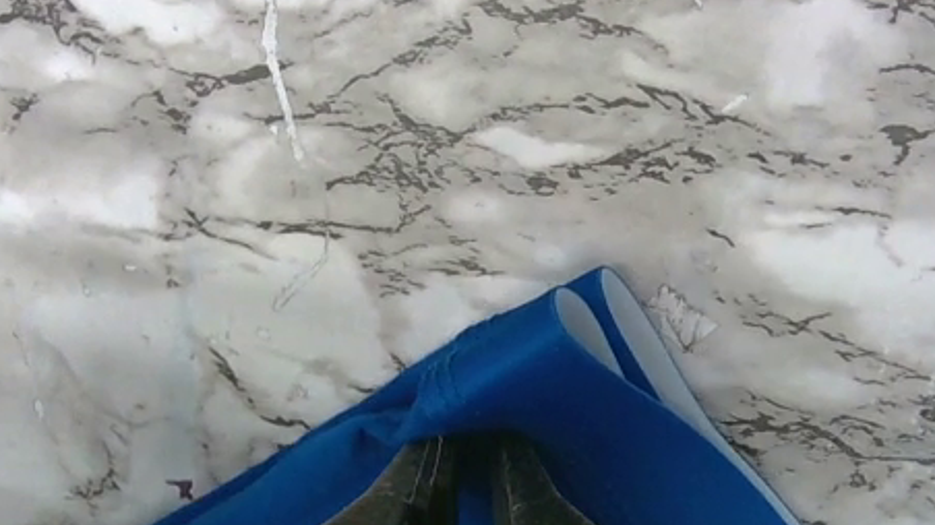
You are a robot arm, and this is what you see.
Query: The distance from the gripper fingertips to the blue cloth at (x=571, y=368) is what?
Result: About 3 centimetres from the blue cloth at (x=571, y=368).
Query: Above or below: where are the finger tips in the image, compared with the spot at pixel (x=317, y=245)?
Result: In the image, the finger tips are below the spot at pixel (x=317, y=245).
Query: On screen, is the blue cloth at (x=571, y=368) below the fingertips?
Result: No.
